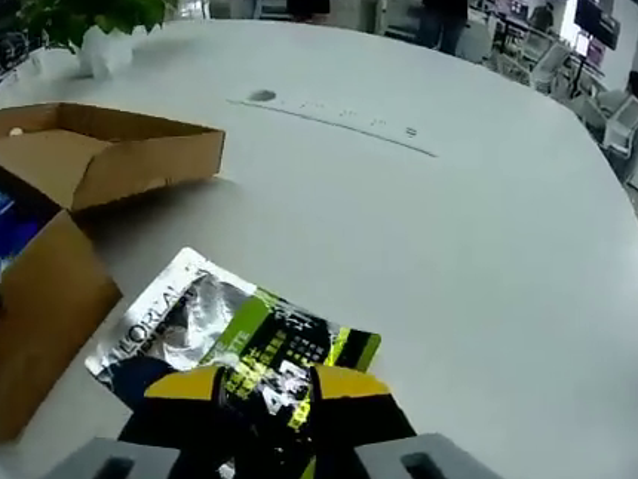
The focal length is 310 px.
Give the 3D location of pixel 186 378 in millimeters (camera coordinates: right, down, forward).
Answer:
(-44, 49, 93)

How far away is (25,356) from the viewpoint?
11.0 cm

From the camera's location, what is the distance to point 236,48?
596 mm

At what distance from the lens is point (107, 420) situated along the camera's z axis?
0.443 feet

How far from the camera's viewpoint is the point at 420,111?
421mm

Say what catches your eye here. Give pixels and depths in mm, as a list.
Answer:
- white table [485,251]: 254 mm
- box [9,288]: 97 mm

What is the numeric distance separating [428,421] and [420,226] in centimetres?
16.2

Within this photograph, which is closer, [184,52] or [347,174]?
[347,174]

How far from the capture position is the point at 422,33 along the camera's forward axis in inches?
81.99

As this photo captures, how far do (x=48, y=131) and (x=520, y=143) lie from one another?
2.307ft

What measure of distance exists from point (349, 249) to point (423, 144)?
0.200 meters

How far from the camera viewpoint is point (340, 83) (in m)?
0.464

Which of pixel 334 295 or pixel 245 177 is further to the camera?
pixel 245 177

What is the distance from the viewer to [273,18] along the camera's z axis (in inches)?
105.58

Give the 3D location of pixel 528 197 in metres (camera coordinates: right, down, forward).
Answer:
(0.259, -0.046, 0.316)

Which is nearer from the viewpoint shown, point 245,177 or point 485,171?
point 245,177

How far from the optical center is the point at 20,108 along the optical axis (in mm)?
236

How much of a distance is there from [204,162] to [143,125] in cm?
10.9
